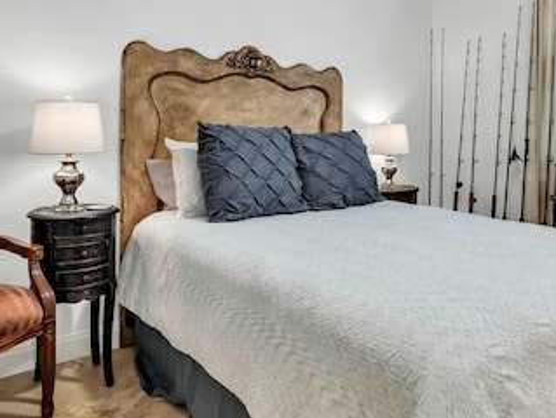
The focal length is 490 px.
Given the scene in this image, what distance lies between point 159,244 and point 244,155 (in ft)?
1.86

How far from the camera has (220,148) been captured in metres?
2.39

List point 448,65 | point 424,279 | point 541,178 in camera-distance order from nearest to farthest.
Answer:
1. point 424,279
2. point 541,178
3. point 448,65

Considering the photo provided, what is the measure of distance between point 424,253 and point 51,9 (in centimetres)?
209

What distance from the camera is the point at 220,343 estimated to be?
164cm

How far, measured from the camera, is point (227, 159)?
93.3 inches

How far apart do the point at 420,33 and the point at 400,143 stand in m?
1.21

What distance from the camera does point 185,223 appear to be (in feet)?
7.45

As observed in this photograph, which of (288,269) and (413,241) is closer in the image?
(288,269)

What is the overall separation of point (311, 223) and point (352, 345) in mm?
1080

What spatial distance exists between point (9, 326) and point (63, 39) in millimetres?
1363

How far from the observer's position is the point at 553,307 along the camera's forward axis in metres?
1.21

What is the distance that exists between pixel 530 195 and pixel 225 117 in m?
2.11

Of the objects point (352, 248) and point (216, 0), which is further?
point (216, 0)

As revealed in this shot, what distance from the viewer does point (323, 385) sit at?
1181mm

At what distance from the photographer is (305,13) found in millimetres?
3225

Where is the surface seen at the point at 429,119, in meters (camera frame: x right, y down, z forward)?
(1.32, -0.78, 4.02)

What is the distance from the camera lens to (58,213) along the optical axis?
7.47ft

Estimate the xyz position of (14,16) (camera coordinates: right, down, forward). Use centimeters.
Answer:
(-121, -91, 232)

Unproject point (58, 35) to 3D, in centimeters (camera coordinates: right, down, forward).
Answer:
(-106, -86, 244)

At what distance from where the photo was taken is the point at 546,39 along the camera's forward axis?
2.98 m

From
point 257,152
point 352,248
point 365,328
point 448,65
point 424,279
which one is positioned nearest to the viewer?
point 365,328

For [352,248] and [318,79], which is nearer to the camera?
[352,248]
